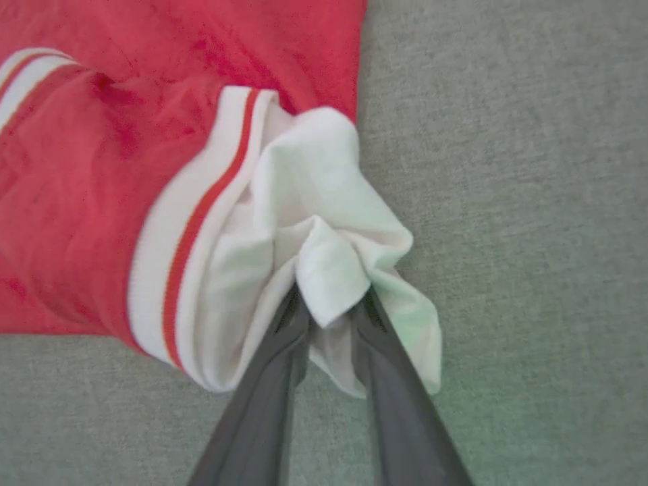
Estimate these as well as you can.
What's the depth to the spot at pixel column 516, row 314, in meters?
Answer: ~0.094m.
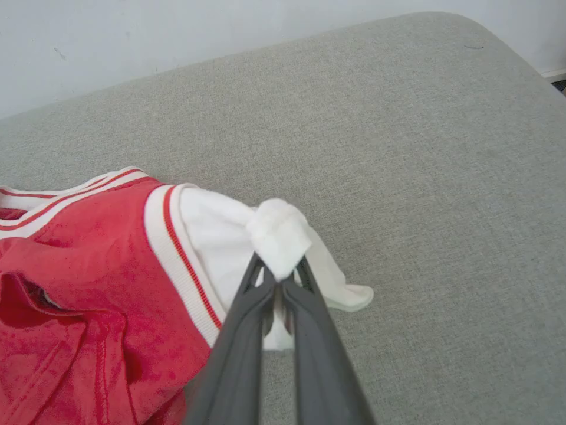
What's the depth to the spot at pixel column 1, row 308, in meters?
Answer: ~0.147m.
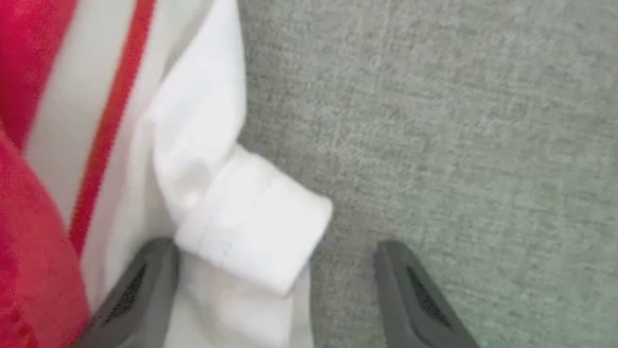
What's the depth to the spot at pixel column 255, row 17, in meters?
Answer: ~0.102m.
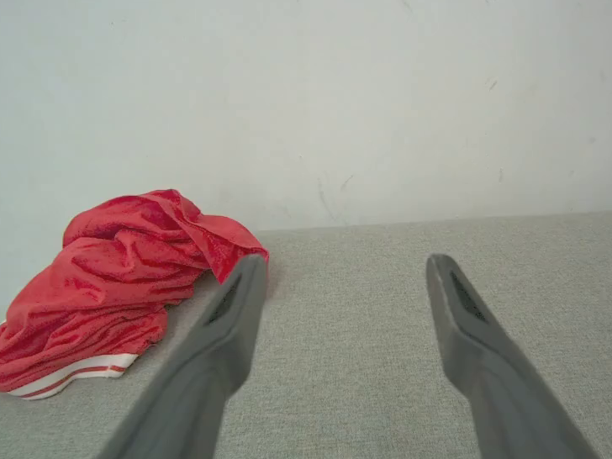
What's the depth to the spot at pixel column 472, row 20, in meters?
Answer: ~0.471m.
